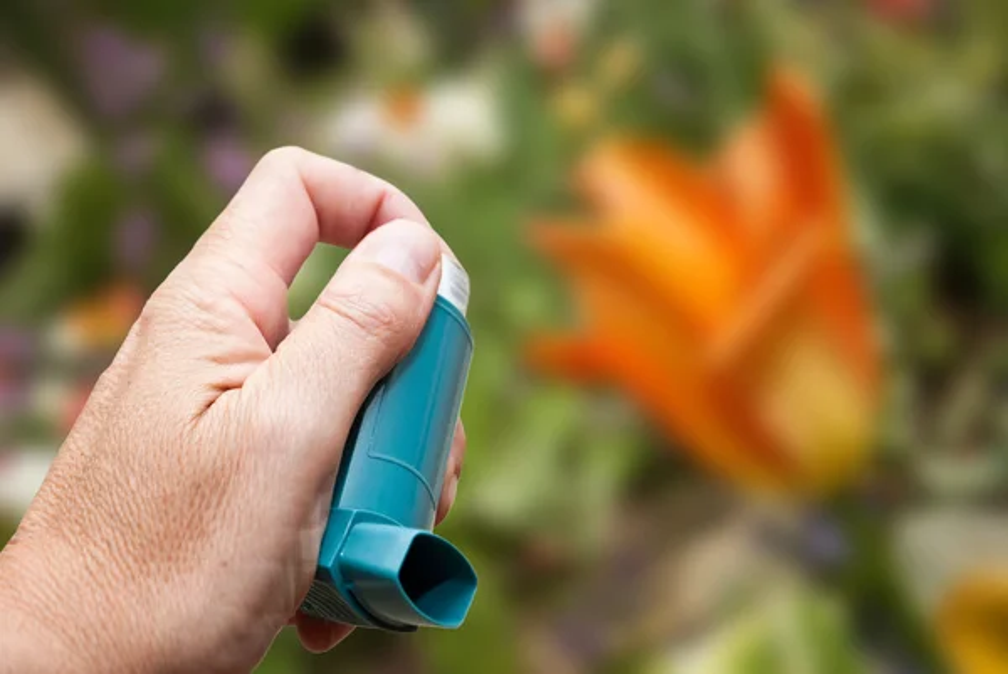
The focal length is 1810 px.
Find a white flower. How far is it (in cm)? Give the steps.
Pixel: (419, 126)
Edge pixels: (323, 133), (499, 121)
Apparent size = sqrt((499 - 323)**2 + (133 - 121)**2) = 176 px
True size ~ 6.3 cm
Distance from the camera = focal length * true size / apparent size = 1810 * 6.3 / 176 = 64.8 cm
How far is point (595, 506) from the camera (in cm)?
57.0
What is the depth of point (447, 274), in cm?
38.3
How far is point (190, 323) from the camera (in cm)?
37.2
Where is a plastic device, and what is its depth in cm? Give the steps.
Pixel: (402, 488)
Edge pixels: (372, 626), (446, 256)
Apparent size = sqrt((446 - 372)**2 + (626 - 256)**2) = 377 px
True size ~ 7.5 cm
Distance from the camera = focal length * true size / apparent size = 1810 * 7.5 / 377 = 36.0 cm
